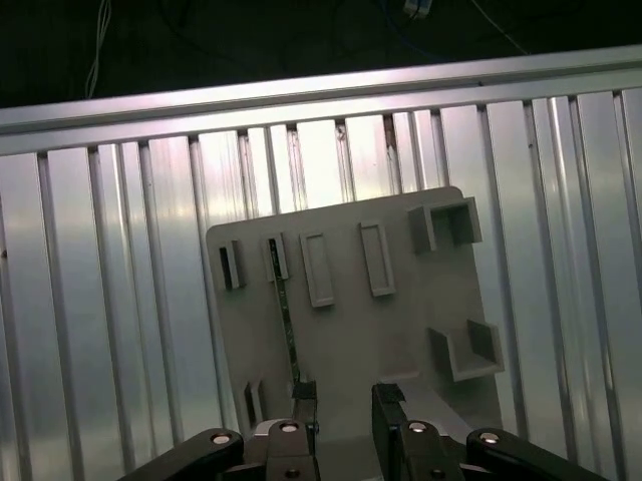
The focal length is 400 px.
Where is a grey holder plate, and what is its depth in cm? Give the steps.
Pixel: (379, 275)
Edges: (224, 343), (480, 301)
Apparent size = sqrt((480 - 224)**2 + (343 - 301)**2) = 259 px
Real size ~ 20.4 cm
Depth = focal length * real size / apparent size = 400 * 20.4 / 259 = 31.5 cm
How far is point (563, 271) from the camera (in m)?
0.328
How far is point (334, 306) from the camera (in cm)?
31.0
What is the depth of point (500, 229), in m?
0.327
